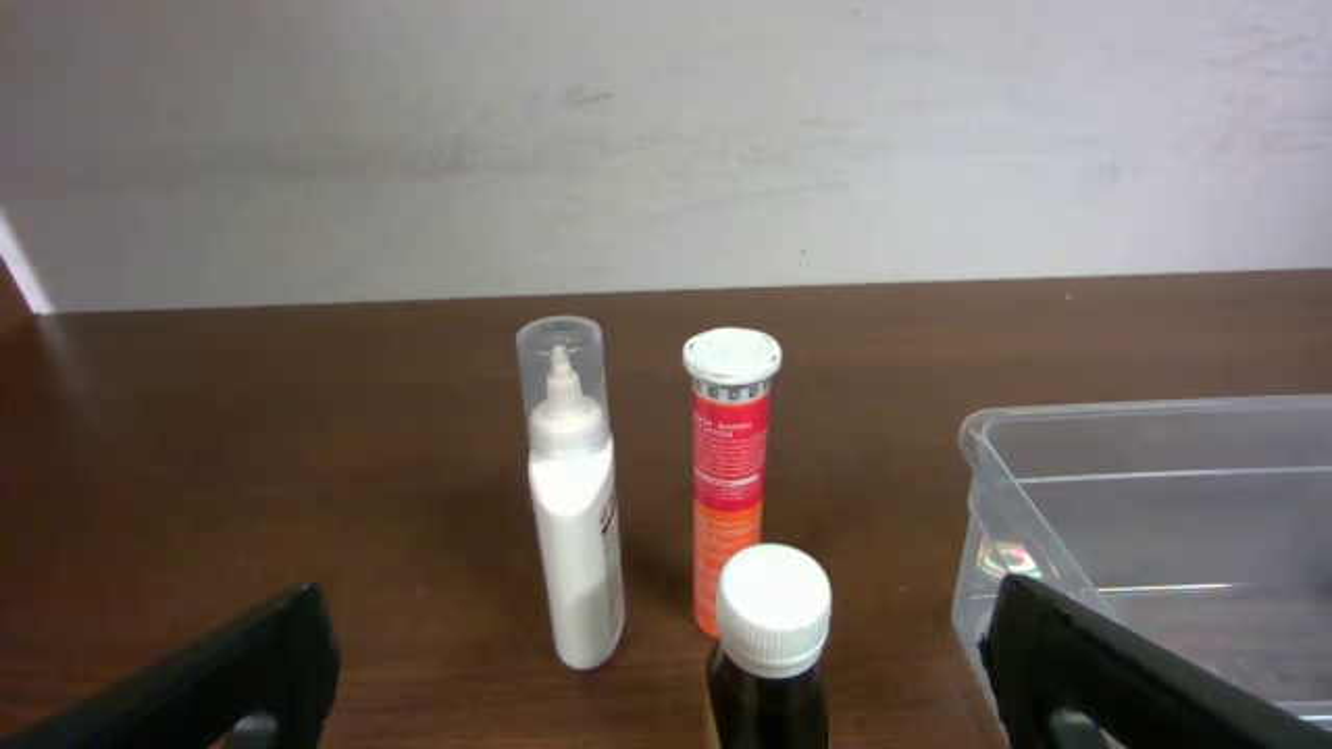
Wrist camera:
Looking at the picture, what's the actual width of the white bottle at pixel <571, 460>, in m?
0.029 m wide.

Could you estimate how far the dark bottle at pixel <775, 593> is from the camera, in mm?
Roughly 175 mm.

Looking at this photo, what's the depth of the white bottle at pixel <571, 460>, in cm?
Around 24.4 cm.

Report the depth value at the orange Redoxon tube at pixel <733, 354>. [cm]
The orange Redoxon tube at pixel <733, 354> sits about 23.6 cm away.

